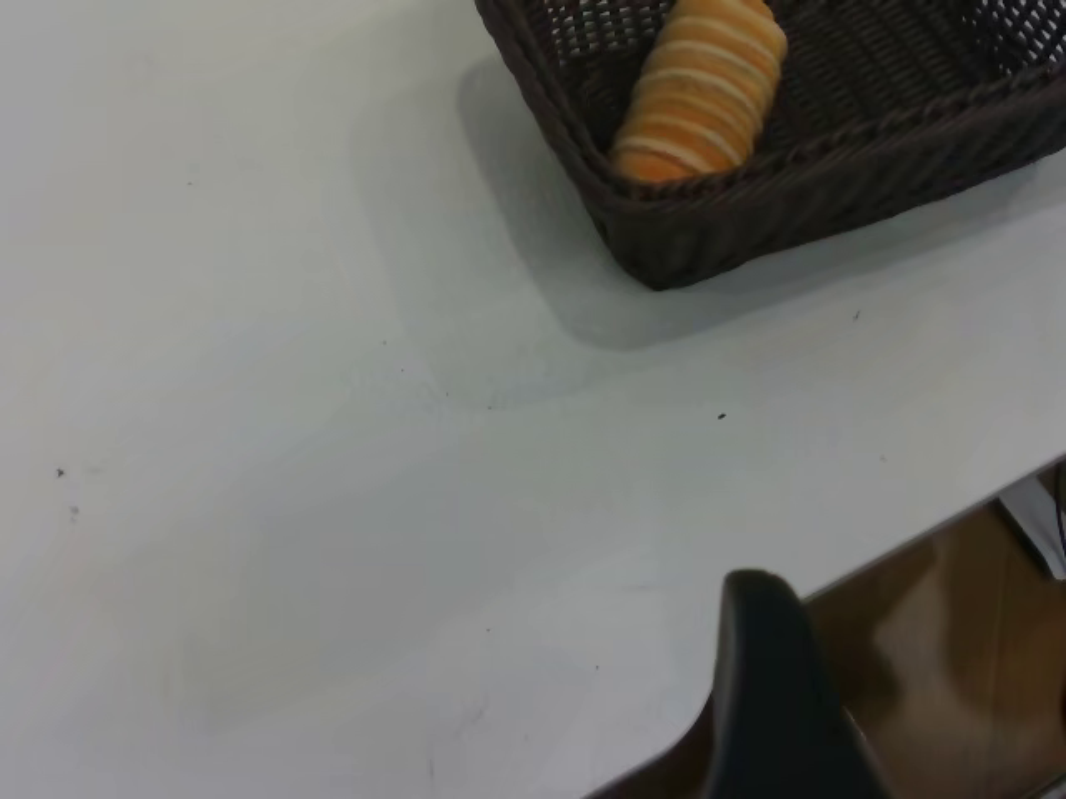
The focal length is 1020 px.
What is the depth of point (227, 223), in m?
0.512
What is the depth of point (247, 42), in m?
0.564
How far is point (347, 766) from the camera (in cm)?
39.9
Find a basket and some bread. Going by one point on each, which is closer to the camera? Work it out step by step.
Basket: at (935, 74), depth ≈ 54.3 cm
Bread: at (705, 90), depth ≈ 46.9 cm
Compare the depths: 46.9 < 54.3
Answer: bread
